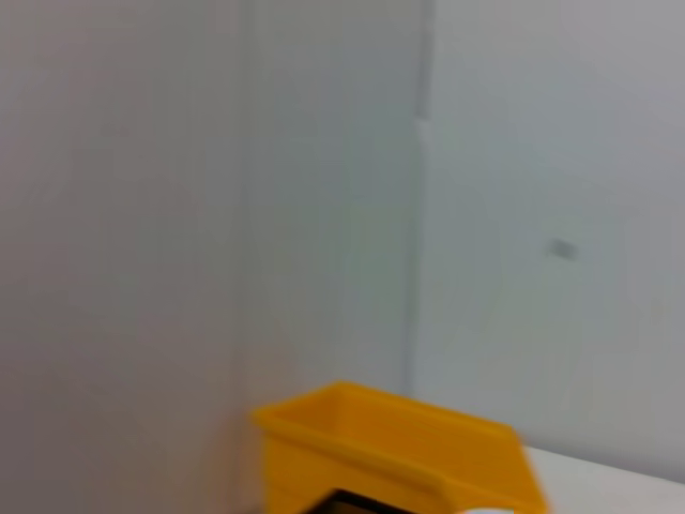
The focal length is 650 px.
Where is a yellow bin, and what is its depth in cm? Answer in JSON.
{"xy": [400, 431], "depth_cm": 62.0}
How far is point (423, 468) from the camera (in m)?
0.47
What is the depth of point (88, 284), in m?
0.45
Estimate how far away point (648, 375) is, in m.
0.82
